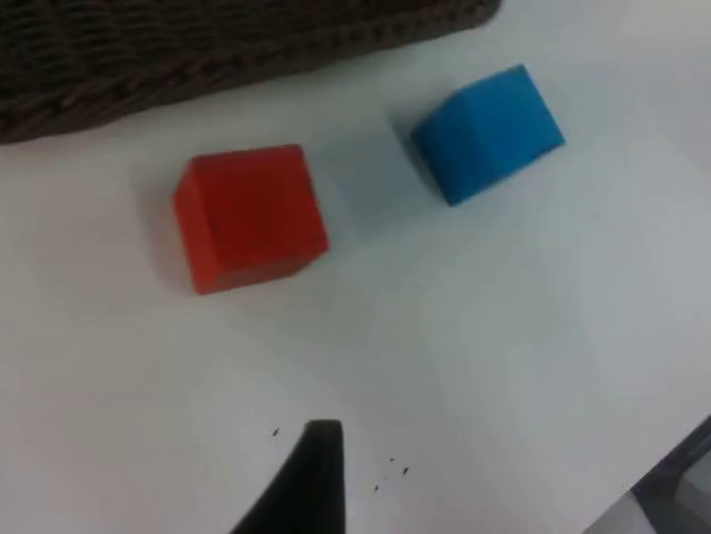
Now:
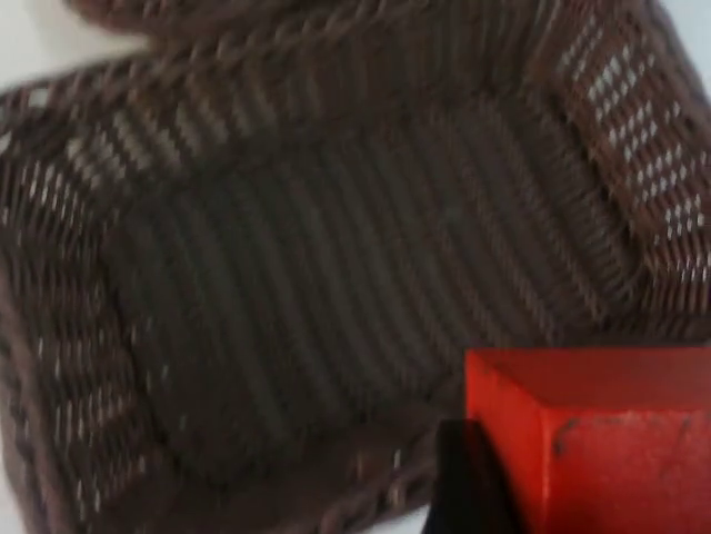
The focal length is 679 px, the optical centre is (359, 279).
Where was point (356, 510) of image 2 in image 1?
[157, 85]
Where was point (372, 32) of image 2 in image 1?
out of view
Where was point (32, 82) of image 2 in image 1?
out of view
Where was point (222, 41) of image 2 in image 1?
out of view
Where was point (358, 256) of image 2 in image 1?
out of view
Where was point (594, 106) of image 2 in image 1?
out of view
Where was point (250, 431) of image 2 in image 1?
[45, 71]
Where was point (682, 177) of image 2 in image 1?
out of view
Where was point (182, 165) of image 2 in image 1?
out of view
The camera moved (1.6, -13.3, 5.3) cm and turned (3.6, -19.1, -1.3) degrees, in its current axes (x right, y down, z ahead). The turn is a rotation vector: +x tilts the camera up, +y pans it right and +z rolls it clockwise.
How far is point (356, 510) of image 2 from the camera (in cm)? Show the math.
In image 1: (157, 85)
Lens distortion: small
Without the rotation = (157, 85) rotated by (-3.6, 19.1, 1.3) degrees = (394, 136)
Disparity in y = 136 - 510 = -374 px
Pixels from centre = 136 - 279 = -143 px
Depth = (focal length · move down - pixels from centre · move ahead) / disparity = (679 · (-13.3) - (-143) · 5.3) / (-374) = (-9030.7 - (-757.9)) / (-374) = -8272.8 / (-374) = 22.1 cm
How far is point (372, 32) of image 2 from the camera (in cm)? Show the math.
In image 1: out of view, so can't triangulate
Estimated depth ≈ 28.8 cm
